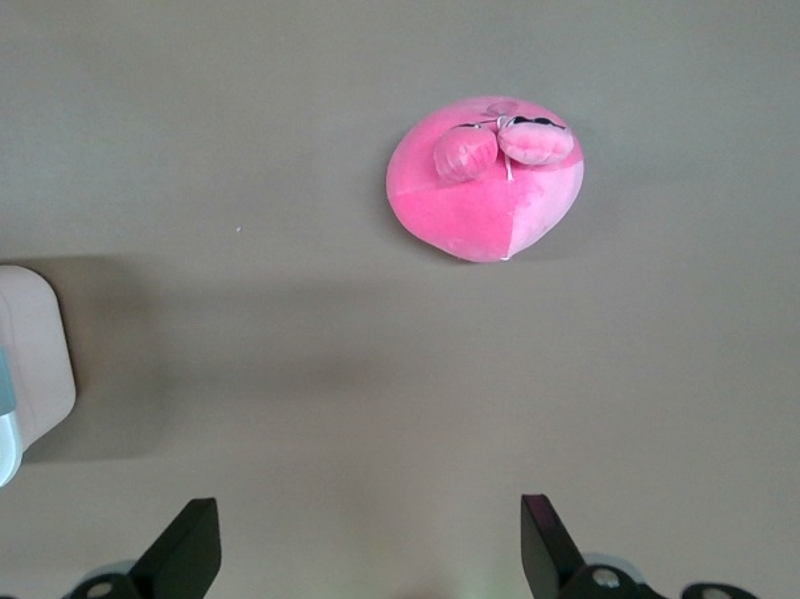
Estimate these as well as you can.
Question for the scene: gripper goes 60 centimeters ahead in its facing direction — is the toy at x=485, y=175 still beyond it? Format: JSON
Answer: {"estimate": false}
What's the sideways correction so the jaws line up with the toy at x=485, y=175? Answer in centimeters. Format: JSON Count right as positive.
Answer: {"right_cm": 8.0}
